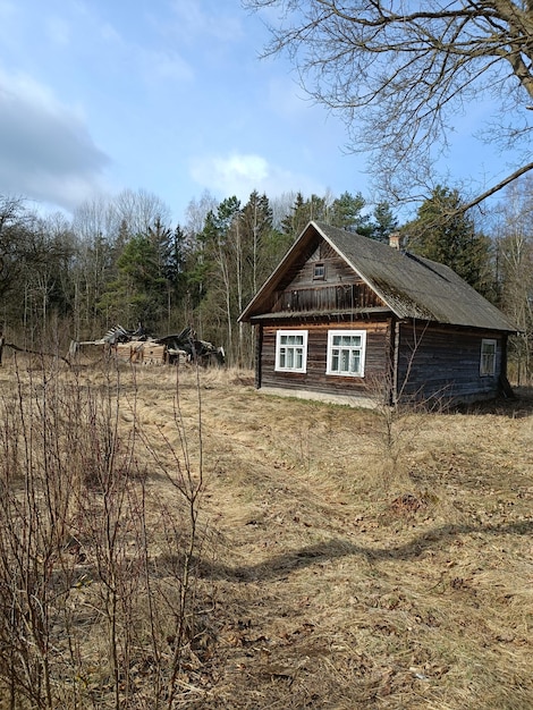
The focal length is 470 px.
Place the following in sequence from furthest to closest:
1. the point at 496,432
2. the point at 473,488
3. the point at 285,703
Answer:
the point at 496,432 → the point at 473,488 → the point at 285,703

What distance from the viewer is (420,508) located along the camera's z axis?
6141 millimetres

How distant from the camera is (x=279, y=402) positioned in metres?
15.3

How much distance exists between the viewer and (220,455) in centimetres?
867

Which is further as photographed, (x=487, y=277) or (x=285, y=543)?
(x=487, y=277)

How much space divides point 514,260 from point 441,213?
28.9 m

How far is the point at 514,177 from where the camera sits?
21.0 ft

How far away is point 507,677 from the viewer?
10.3 ft

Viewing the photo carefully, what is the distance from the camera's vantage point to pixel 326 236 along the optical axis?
1527cm

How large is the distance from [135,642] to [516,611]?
3.10m

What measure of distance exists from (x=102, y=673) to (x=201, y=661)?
2.08ft

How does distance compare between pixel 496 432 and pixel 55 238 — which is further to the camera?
pixel 55 238

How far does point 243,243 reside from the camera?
1310 inches

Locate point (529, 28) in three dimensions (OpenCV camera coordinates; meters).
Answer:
(3.13, -3.89, 5.62)

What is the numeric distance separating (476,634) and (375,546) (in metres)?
1.73

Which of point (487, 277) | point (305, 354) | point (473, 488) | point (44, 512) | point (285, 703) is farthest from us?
point (487, 277)

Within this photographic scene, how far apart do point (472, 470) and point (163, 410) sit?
7.81 meters

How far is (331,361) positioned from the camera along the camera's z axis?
1555cm

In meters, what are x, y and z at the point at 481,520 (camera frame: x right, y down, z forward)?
(2.67, 2.05, 5.87)

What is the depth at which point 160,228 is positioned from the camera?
40.1 m

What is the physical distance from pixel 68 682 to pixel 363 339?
1294cm

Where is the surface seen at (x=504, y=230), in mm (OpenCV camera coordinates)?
(15587, -8147, 30953)

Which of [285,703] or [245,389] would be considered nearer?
[285,703]
